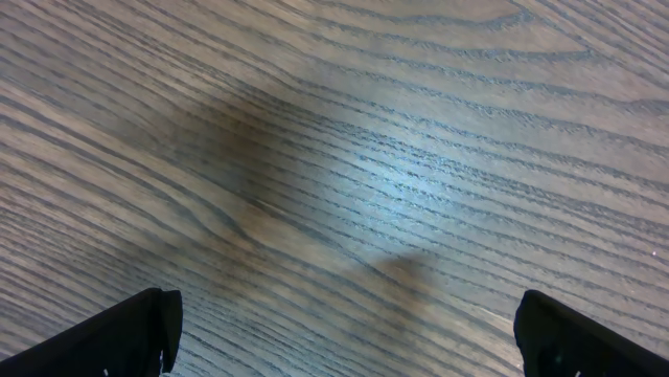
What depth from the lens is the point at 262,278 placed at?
0.133 m

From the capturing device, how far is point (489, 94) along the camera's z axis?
0.466 ft

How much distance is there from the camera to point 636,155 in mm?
148

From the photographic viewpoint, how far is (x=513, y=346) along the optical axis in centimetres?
14.2

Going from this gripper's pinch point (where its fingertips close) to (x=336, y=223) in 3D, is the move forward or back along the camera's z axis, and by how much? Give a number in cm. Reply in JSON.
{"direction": "forward", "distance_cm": 4.1}

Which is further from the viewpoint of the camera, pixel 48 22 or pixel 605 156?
pixel 605 156

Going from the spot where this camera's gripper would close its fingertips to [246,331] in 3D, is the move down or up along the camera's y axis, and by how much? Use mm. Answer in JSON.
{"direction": "down", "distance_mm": 22}

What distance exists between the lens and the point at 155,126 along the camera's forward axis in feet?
0.425

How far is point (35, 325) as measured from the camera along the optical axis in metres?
0.125

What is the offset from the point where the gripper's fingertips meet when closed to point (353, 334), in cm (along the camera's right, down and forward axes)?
(0.8, 2.5, 4.1)

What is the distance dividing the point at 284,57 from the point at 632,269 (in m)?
0.175

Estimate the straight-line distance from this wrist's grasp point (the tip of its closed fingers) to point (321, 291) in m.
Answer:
0.041

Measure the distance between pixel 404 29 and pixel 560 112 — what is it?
7.6 cm

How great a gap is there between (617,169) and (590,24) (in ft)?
0.210

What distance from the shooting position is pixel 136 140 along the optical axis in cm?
12.9

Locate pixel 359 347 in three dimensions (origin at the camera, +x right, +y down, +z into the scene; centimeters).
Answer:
(0.9, 6.3, 13.6)

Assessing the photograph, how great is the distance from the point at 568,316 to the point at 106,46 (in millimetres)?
171

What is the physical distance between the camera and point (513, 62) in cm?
14.3

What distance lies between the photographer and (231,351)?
0.433 feet

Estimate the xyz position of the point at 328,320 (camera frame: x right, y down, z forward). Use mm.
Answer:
(-3, 52, 135)

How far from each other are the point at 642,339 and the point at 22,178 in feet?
0.858

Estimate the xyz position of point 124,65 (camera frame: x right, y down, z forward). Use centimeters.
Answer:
(-8.1, -4.7, 12.9)

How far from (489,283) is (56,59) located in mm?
191
